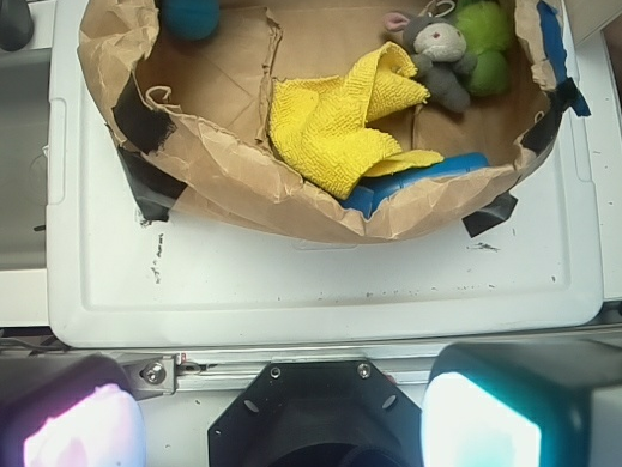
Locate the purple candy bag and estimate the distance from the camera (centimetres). This photo doesn't show any purple candy bag.
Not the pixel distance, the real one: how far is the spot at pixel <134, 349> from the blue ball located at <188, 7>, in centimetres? approximately 24.2 cm
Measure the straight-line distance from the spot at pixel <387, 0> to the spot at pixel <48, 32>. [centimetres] approximately 28.2 cm
